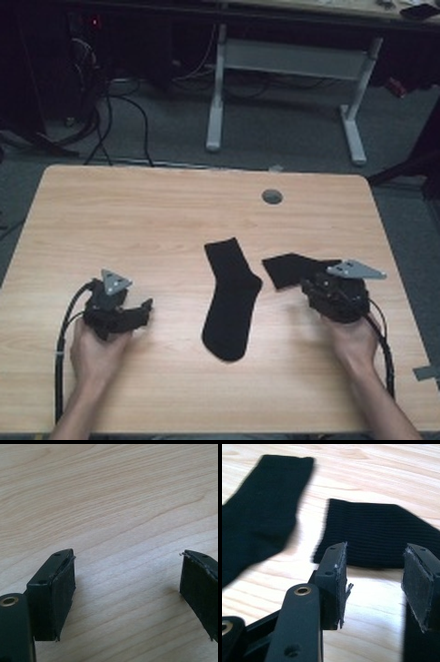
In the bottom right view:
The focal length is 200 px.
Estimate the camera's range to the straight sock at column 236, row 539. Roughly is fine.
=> 7 inches.
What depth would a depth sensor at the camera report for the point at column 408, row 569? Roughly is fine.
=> 4 inches.
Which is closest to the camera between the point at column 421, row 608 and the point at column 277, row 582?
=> The point at column 421, row 608.
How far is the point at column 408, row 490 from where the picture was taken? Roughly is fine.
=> 8 inches.
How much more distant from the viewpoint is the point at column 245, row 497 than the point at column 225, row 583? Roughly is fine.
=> 2 inches.
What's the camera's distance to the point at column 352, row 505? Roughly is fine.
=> 8 inches.
